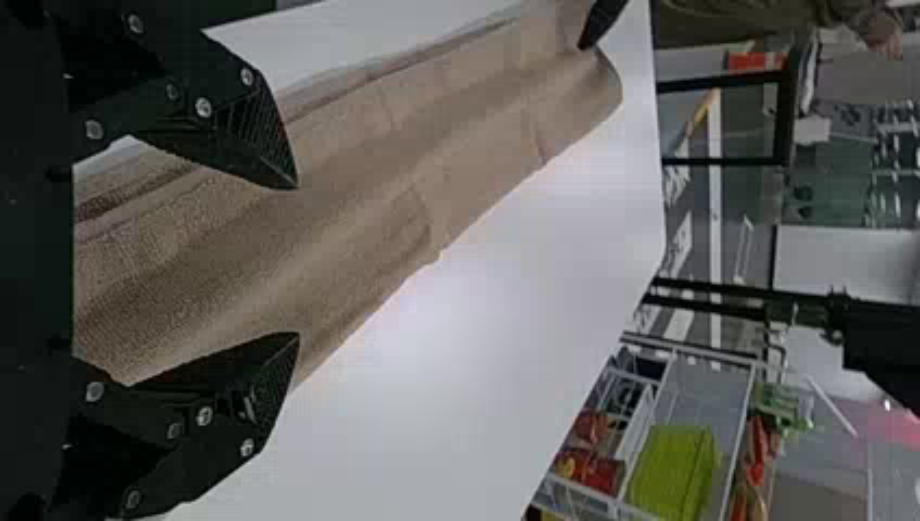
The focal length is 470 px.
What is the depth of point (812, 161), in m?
8.908
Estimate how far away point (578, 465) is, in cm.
165.2
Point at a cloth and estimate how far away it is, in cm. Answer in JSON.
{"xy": [222, 261], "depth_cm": 26.2}
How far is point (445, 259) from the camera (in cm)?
44.5
